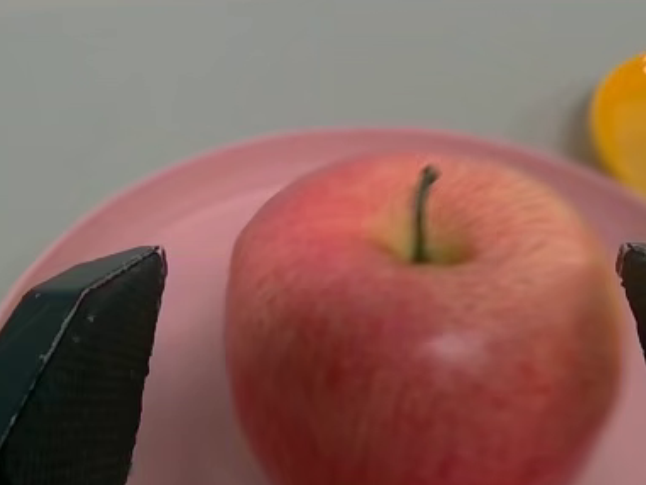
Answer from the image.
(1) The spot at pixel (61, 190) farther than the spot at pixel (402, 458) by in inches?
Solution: 5in
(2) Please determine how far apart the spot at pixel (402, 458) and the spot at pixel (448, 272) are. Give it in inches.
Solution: 1in
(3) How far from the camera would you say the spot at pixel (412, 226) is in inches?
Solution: 5in
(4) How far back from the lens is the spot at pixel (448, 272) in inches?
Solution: 4in
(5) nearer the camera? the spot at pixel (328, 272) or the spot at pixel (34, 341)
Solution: the spot at pixel (34, 341)
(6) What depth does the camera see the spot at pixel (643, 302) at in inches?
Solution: 4in
